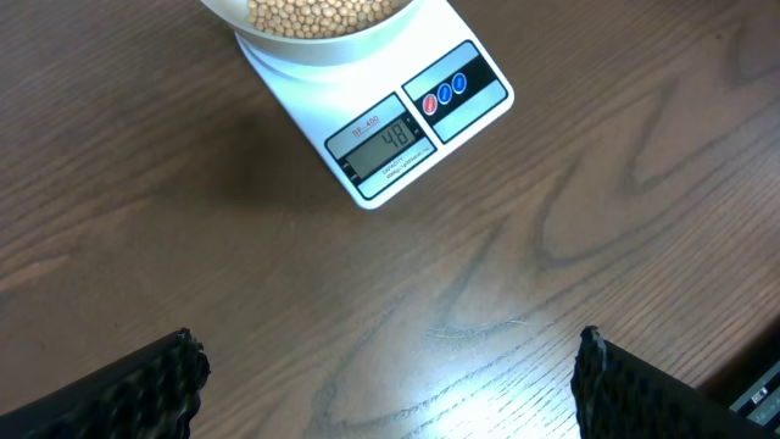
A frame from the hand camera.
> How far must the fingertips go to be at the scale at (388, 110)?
23.4 cm
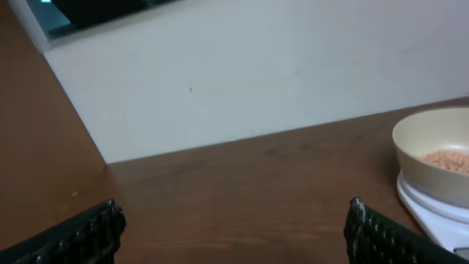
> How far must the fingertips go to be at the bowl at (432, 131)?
41.0 cm
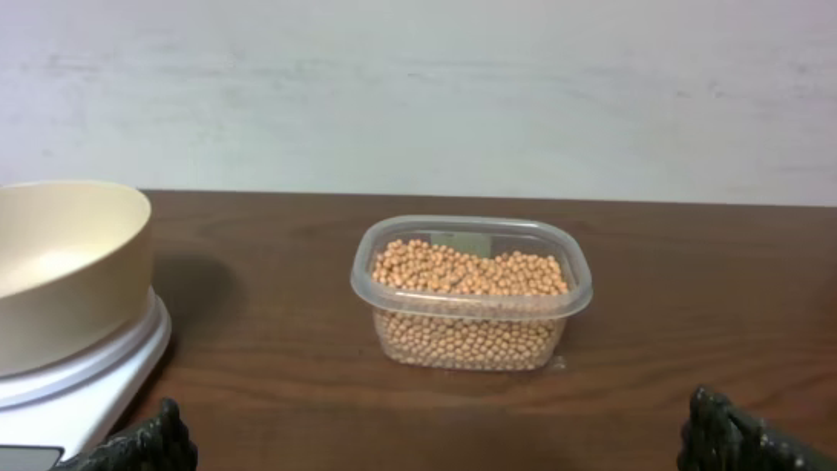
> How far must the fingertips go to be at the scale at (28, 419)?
29.9 cm
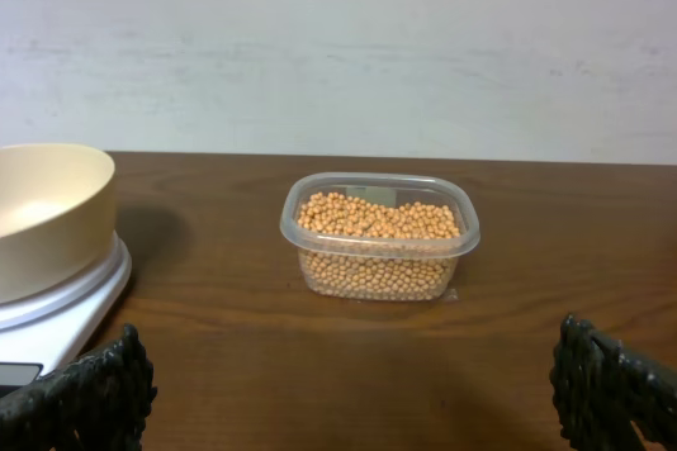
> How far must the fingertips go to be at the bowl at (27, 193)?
39.7 cm
